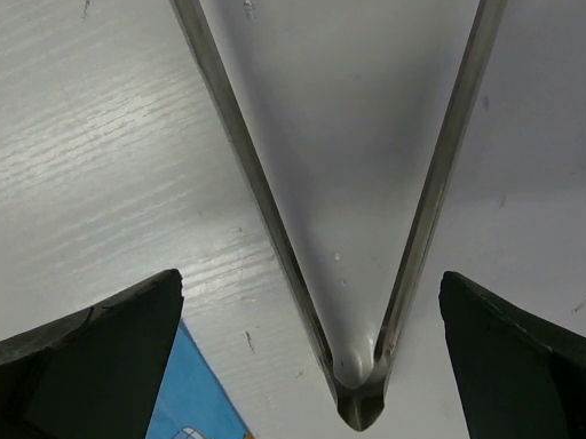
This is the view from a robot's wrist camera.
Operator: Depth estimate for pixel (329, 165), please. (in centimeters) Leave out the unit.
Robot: 17.1
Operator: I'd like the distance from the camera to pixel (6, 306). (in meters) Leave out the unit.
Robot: 0.198
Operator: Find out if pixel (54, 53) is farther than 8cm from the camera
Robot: yes
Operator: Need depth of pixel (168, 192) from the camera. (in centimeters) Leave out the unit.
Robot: 17.7
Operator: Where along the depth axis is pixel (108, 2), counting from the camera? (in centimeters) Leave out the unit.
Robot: 15.5
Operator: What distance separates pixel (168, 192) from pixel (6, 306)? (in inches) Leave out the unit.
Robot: 3.5
